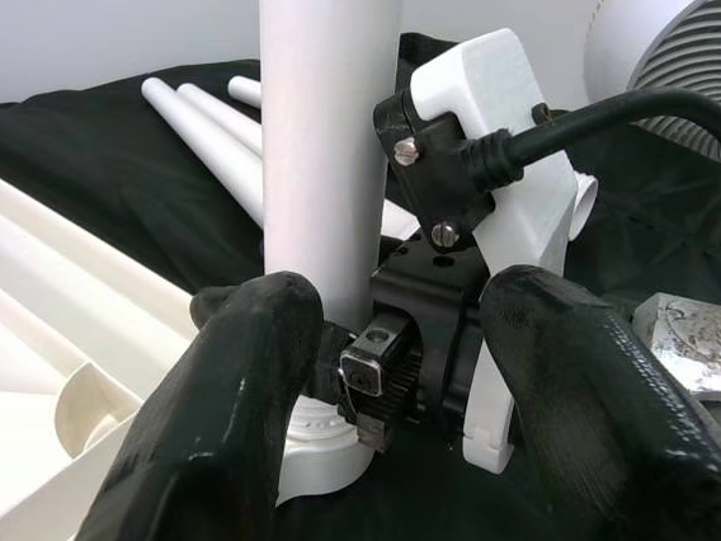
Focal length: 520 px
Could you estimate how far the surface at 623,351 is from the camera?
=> 6.5 centimeters from the camera.
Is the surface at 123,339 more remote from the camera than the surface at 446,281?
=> yep
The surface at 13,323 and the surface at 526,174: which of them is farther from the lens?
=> It's the surface at 13,323.
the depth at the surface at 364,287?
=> It's about 16.8 centimeters away.
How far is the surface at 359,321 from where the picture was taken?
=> I'd estimate 17.0 centimeters.
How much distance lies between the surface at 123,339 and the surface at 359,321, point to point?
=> Straight line: 12.5 centimeters.
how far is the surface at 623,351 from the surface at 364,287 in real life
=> ~10.8 centimeters
